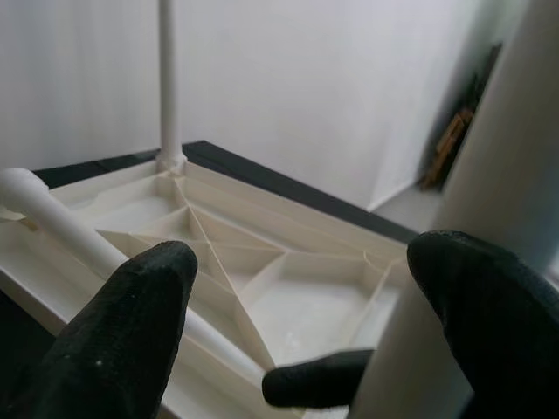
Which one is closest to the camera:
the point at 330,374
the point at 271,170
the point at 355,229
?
the point at 330,374

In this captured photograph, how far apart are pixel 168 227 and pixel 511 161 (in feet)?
1.427

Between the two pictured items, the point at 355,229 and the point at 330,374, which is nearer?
the point at 330,374

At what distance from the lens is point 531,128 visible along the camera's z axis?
75mm

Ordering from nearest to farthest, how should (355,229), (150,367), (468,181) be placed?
(150,367)
(468,181)
(355,229)

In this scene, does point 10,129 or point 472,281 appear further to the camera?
point 10,129

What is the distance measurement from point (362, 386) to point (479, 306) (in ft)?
0.231

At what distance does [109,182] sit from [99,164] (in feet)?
0.398

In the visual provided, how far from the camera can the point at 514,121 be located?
7.8 cm

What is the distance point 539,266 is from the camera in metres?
0.080

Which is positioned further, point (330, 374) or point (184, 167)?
point (184, 167)

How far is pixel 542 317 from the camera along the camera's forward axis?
0.200 ft

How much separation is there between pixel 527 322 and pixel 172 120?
0.576 metres

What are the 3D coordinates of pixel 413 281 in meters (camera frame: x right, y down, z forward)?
(0.038, 0.021, 0.102)

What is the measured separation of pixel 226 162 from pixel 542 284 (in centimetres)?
68.2

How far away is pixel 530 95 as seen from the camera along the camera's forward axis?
0.076 m

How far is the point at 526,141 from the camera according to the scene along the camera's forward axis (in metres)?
0.076

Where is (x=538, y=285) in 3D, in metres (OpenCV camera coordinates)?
(0.047, 0.014, 0.065)

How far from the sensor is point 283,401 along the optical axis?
144 millimetres

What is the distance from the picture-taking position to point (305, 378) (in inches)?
5.70

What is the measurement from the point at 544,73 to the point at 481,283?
46 millimetres

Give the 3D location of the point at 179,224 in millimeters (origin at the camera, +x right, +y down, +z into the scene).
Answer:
(-138, 23, 474)

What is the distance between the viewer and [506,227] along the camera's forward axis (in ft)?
0.267
